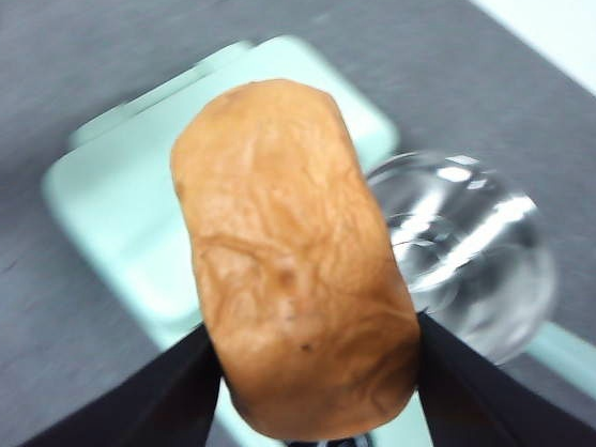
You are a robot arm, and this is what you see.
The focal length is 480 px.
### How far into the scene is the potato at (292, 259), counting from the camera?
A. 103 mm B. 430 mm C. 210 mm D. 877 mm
A. 103 mm

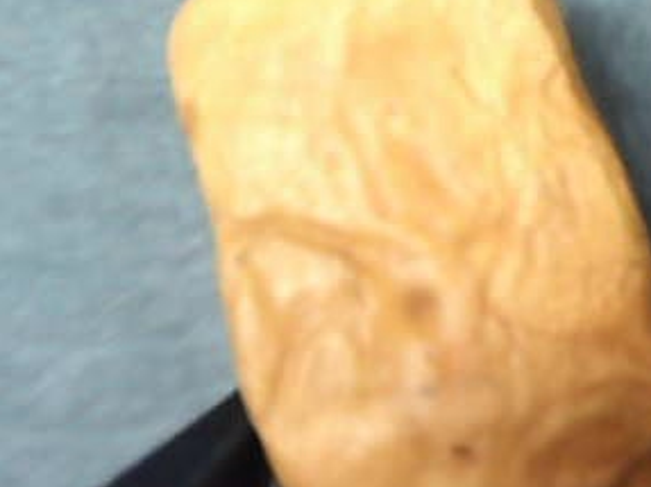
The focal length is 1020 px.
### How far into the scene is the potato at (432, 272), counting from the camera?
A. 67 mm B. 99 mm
B. 99 mm

